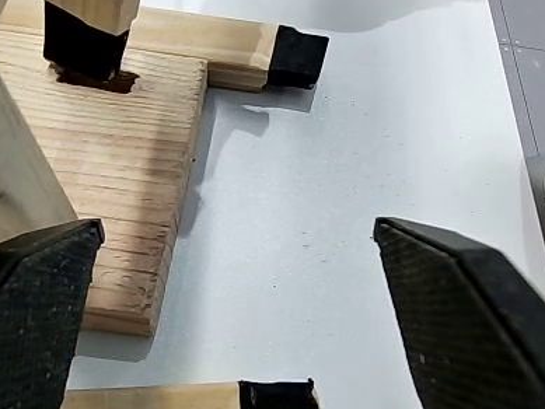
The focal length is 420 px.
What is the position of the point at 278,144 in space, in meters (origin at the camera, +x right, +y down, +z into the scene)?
(0.003, -0.033, 0.236)

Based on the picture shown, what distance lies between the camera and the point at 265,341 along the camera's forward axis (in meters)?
0.182

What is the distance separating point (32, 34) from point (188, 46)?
84 millimetres

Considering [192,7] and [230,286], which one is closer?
[230,286]

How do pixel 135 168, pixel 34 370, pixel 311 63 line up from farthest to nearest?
pixel 311 63
pixel 135 168
pixel 34 370

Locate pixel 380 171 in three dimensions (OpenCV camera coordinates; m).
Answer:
(0.058, -0.018, 0.237)

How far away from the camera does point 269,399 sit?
15.5 centimetres

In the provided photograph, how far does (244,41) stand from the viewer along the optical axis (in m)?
0.242

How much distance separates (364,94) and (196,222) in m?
0.134

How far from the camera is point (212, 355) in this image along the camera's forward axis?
175 mm

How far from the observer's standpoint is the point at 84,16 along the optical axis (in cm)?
17.9

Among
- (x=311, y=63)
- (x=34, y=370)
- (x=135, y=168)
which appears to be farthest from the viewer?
(x=311, y=63)

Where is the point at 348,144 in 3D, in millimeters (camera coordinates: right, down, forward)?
(42, -33, 244)

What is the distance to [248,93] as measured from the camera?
9.92 inches

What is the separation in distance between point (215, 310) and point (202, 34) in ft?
0.509

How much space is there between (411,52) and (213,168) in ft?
0.528

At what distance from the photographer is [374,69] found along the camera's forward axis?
0.911 ft

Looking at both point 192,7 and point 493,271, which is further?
point 192,7

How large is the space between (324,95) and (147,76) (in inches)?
4.17

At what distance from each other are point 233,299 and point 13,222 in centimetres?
10.4

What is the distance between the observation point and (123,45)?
200 mm

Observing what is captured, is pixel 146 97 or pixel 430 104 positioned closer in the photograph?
pixel 146 97

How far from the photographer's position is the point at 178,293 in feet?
0.610
